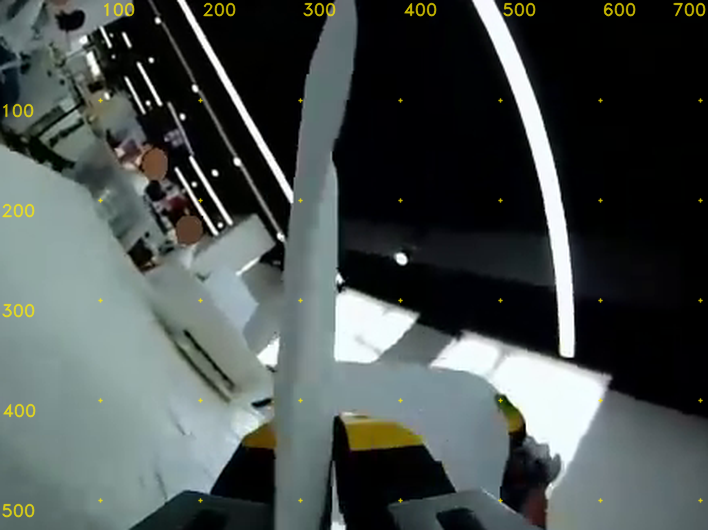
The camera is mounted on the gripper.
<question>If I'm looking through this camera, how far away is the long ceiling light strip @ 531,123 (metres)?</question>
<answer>1.48</answer>
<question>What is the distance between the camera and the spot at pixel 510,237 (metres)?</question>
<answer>2.60</answer>
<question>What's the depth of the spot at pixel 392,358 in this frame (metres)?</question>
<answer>3.71</answer>
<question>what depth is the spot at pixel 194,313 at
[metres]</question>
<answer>0.79</answer>
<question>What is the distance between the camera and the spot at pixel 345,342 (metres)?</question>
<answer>4.32</answer>
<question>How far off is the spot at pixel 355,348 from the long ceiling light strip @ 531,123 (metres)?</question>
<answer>3.30</answer>
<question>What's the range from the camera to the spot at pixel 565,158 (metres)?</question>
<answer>1.79</answer>
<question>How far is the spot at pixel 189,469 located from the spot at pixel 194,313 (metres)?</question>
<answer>0.58</answer>
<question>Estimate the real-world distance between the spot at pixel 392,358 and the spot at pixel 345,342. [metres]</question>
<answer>0.81</answer>
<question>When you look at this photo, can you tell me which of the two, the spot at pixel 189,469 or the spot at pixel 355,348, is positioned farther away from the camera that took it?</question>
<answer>spot at pixel 355,348</answer>
